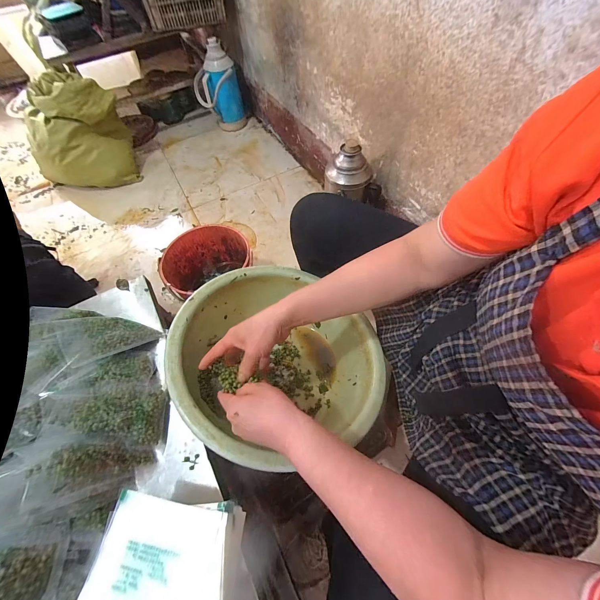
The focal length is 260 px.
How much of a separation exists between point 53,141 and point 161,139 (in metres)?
0.592

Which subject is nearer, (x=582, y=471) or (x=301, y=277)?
(x=582, y=471)

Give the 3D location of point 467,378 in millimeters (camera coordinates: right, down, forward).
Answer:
(226, 106, 356)

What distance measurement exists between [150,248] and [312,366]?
3.354 feet

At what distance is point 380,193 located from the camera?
0.922m

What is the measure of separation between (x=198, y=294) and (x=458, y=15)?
73.5 centimetres

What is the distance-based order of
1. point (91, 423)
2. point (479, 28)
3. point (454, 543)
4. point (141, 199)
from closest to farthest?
point (454, 543)
point (91, 423)
point (479, 28)
point (141, 199)

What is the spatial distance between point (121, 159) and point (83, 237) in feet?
1.627

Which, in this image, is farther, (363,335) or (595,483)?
(363,335)

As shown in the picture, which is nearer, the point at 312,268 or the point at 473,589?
the point at 473,589

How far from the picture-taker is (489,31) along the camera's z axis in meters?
0.485

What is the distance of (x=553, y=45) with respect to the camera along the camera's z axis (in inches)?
16.62

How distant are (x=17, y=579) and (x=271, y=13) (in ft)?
5.547

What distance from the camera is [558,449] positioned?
223mm

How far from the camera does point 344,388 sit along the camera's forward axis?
566 mm

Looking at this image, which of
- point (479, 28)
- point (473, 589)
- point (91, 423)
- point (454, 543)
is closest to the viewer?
point (473, 589)

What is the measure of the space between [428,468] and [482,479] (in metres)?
0.059

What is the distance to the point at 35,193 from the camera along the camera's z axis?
58.65 inches

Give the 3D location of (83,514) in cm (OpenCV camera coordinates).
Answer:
(-24.9, 24.7, 30.3)

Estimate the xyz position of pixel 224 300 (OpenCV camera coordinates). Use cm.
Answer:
(-16.2, 0.3, 56.7)

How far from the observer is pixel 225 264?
995mm

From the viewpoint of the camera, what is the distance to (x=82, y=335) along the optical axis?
37.7cm

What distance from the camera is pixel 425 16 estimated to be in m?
0.568
